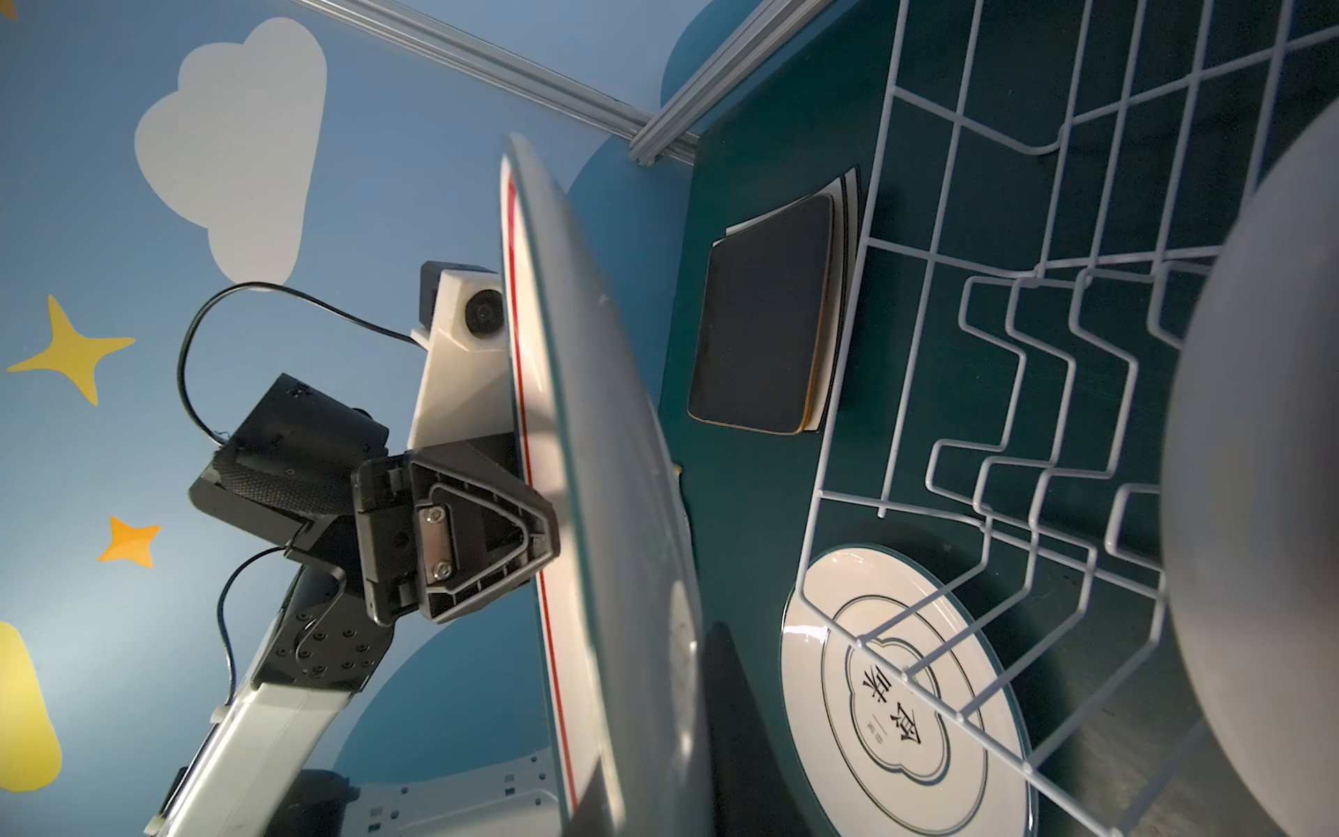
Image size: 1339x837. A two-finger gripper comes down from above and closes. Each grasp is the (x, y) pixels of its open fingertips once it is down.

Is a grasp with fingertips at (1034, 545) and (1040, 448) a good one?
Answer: Yes

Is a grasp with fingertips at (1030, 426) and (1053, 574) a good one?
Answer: Yes

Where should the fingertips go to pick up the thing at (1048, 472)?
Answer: [[1020, 548], [1036, 441]]

